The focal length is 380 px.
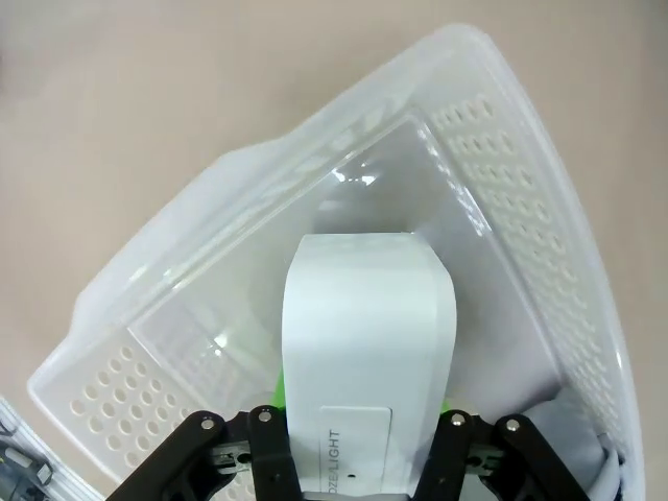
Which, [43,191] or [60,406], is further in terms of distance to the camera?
[43,191]

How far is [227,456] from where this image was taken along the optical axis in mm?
96

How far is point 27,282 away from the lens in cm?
18.9

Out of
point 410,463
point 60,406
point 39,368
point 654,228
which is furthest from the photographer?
point 39,368

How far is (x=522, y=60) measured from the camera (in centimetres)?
14.3

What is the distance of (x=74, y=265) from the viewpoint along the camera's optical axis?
0.183 metres

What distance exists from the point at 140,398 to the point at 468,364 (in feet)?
0.585

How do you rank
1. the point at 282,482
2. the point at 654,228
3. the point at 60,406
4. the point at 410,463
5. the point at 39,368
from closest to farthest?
1. the point at 282,482
2. the point at 410,463
3. the point at 60,406
4. the point at 654,228
5. the point at 39,368

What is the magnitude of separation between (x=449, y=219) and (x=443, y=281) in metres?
0.077

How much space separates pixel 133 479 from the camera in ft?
0.248

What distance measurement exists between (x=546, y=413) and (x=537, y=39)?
195 mm

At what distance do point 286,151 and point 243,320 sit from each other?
0.087 meters

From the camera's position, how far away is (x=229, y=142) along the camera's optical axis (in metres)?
0.161

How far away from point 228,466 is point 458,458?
0.065 m

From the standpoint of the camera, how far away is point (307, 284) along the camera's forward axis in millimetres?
96

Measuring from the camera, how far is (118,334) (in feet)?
0.624

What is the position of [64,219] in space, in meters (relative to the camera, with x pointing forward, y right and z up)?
(0.175, -0.153, 0.022)

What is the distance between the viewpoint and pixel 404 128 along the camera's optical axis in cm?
15.7

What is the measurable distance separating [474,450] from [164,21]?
215 mm

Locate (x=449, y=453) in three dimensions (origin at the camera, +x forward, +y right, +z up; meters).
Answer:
(0.089, 0.031, -0.052)

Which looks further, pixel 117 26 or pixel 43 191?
pixel 43 191

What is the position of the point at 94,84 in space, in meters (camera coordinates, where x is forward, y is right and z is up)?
(0.153, -0.124, 0.090)
